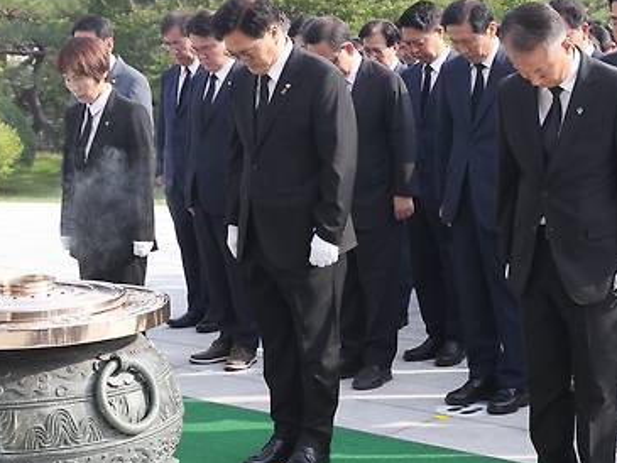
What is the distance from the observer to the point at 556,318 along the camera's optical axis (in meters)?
4.08

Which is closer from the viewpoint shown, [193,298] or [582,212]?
[582,212]

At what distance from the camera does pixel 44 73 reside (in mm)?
28539

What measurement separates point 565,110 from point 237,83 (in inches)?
58.1

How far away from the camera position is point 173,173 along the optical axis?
7.74m

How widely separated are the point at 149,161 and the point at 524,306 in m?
2.08

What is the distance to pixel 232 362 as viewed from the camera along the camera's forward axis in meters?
6.65

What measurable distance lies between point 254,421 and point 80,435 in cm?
237

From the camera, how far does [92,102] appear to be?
5.47 meters

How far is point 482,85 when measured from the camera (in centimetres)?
582

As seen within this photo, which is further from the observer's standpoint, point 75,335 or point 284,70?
point 284,70

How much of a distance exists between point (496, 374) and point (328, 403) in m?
1.21

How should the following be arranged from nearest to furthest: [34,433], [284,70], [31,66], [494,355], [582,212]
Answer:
[34,433] < [582,212] < [284,70] < [494,355] < [31,66]

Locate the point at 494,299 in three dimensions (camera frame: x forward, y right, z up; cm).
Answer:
(583, 86, -32)

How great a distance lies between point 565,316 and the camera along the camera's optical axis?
4020 mm

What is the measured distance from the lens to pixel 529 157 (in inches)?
160

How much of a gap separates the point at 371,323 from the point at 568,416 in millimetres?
2216

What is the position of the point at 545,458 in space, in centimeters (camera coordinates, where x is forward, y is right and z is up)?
(413, 78, -75)

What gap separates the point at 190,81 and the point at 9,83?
23.7 meters

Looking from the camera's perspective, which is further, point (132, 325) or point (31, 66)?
point (31, 66)

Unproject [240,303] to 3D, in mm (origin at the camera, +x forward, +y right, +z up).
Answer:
(6737, -355, -379)

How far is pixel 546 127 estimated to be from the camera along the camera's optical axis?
13.2 feet

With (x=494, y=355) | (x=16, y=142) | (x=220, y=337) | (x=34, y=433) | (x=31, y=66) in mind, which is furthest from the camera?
(x=31, y=66)
